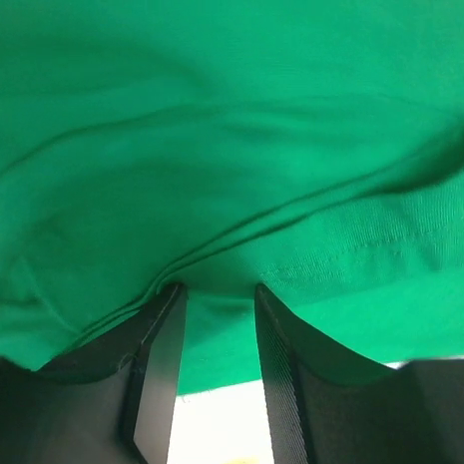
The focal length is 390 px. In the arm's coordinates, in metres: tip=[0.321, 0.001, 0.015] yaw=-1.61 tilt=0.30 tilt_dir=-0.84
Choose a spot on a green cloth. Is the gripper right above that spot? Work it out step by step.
Green cloth: at (339, 154)
Going straight down, the gripper lands at: (216, 290)
Gap right in the image ≈ 0.039 m
Gap up in the image ≈ 0.054 m
Image right, in the arm's axes = (cos(yaw), sin(yaw)) = (cos(-1.61), sin(-1.61)) = (-0.039, -0.999)
Image up, in the arm's axes = (-sin(yaw), cos(yaw)) = (0.999, -0.039)
Move = gap right × image right + gap up × image up = 0.039 × (-0.039, -0.999) + 0.054 × (0.999, -0.039) = (0.052, -0.041) m
Target = tip + move = (0.321, 0.001) + (0.052, -0.041) = (0.373, -0.040) m
Distance to move = √(0.052² + (-0.041)²) = 0.066 m
Lined up (within 0.02 m)? 0.066 ≥ 0.02, so no
